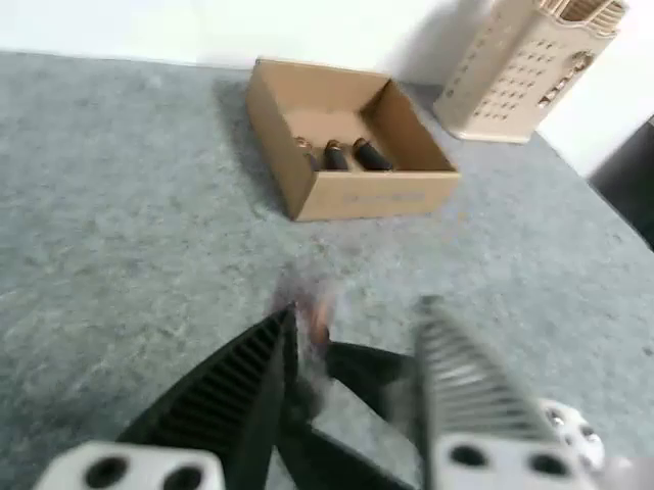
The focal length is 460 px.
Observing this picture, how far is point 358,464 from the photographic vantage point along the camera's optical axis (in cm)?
13.7

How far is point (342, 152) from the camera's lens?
0.429 meters

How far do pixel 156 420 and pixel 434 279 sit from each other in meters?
0.323

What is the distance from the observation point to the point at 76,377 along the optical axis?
240 mm

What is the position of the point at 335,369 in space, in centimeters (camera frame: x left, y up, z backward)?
(-0.3, -4.3, -16.0)

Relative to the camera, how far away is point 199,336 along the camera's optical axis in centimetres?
27.9

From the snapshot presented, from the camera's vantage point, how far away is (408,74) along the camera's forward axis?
0.596 metres

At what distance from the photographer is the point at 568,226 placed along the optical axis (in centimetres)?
51.8

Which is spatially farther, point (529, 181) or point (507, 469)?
point (529, 181)

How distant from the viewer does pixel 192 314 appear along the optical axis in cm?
28.6

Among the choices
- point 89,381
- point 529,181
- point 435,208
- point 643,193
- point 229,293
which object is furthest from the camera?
point 643,193

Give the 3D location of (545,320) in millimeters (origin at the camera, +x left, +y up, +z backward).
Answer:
(-190, -66, -404)

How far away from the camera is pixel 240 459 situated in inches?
3.24

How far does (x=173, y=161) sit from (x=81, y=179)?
0.068 m

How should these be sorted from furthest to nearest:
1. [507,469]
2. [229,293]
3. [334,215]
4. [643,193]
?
[643,193], [334,215], [229,293], [507,469]

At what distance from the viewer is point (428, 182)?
395 mm

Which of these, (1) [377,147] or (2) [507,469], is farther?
(1) [377,147]

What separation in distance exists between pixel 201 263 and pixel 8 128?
0.559 ft

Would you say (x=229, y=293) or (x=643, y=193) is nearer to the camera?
(x=229, y=293)

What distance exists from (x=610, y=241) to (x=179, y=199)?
471mm

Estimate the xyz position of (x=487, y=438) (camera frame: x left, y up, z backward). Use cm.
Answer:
(-2.7, -3.3, -7.8)

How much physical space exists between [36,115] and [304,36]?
0.883 feet

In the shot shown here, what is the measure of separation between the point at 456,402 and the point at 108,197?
29.8 centimetres
